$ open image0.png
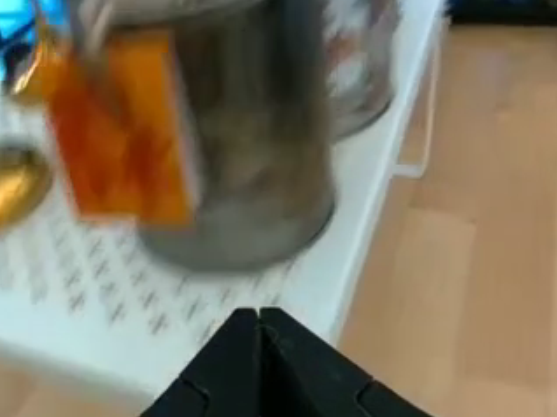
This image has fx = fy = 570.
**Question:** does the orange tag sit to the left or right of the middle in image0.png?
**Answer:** left

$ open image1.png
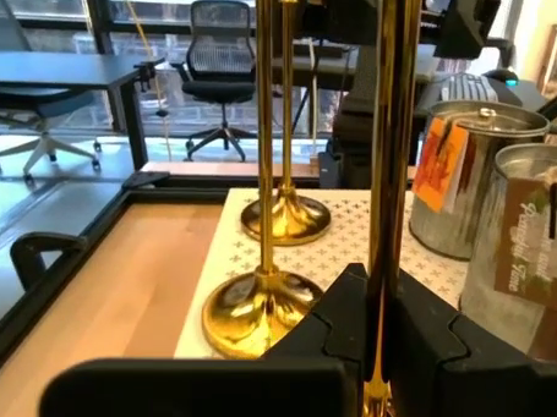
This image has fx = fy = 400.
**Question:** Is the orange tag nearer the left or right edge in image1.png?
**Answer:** right

